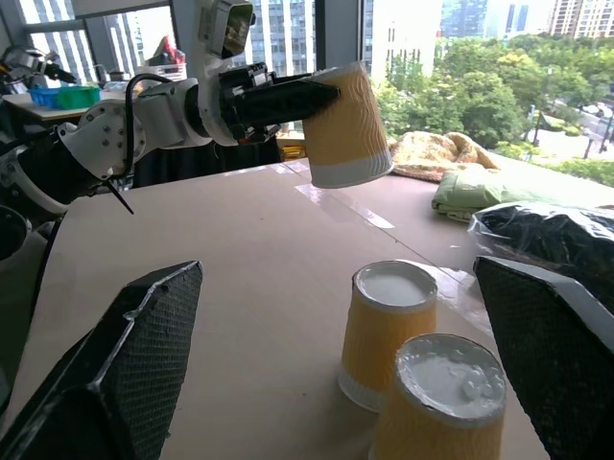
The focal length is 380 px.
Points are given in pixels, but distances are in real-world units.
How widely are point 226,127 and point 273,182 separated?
1.208ft

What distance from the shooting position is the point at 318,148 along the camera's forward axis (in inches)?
12.53

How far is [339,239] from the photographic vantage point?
485 millimetres

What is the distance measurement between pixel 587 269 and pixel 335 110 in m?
0.264

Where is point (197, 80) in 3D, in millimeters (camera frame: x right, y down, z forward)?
(-87, -126, 319)

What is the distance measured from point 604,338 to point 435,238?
432mm

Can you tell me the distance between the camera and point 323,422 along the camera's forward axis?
0.251m

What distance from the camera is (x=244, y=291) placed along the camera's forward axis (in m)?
0.388

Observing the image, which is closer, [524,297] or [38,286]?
[524,297]

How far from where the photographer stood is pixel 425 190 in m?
0.624

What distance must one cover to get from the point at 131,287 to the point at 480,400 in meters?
0.159

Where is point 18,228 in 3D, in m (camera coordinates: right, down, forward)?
(-0.251, -0.001, 0.335)

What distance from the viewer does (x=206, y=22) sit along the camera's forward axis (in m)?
0.301

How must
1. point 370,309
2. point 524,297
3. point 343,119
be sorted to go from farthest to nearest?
point 343,119 → point 370,309 → point 524,297

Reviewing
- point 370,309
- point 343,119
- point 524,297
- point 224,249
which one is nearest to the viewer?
point 524,297

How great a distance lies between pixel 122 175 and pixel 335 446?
288 mm

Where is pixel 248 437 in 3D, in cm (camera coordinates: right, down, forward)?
(-3.4, 13.6, 24.5)

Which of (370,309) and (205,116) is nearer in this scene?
(370,309)

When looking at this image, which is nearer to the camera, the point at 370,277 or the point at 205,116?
the point at 370,277

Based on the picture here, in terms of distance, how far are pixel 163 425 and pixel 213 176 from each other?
693 millimetres

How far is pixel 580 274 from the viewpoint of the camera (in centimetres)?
33.8

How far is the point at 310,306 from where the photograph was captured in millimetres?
364

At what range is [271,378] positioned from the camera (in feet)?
0.945
